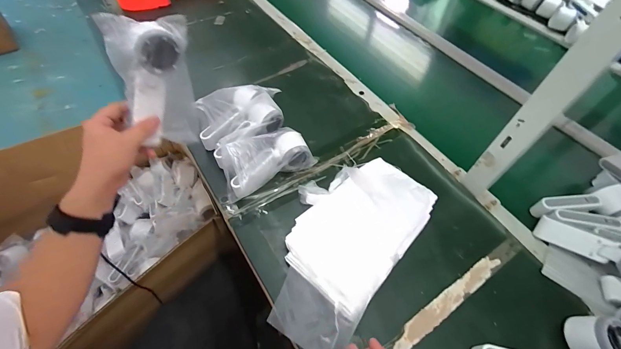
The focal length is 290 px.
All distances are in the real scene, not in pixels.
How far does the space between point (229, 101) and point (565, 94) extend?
1.736 ft

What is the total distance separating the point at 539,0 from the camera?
0.938 m

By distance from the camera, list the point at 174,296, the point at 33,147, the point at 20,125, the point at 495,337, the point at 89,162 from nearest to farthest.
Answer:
the point at 89,162 < the point at 495,337 < the point at 174,296 < the point at 33,147 < the point at 20,125

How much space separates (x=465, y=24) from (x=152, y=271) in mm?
1784

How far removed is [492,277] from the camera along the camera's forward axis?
475 mm

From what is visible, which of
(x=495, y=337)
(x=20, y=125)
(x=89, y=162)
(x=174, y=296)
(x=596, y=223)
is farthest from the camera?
(x=20, y=125)

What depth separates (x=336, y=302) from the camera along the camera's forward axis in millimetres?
408

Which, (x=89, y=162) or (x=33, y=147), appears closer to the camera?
(x=89, y=162)

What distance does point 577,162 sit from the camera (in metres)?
0.947

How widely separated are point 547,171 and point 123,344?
1.313m

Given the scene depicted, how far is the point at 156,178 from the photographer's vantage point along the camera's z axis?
0.853 m

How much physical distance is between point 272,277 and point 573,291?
47.3cm

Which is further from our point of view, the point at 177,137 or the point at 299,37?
the point at 299,37

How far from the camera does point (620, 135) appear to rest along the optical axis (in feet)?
2.959

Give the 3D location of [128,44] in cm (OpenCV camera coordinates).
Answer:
(-22.9, -16.4, 36.9)

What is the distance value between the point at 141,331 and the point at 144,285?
0.402 ft

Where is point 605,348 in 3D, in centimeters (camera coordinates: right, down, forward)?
(38.0, 22.4, 37.7)

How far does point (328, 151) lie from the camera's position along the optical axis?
2.014ft

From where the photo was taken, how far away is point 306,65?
0.770 meters

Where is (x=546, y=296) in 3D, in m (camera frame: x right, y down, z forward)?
(0.363, 0.188, 0.451)

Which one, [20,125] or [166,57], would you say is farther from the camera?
[20,125]

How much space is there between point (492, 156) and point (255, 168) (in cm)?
40.0

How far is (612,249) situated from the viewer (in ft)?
1.519
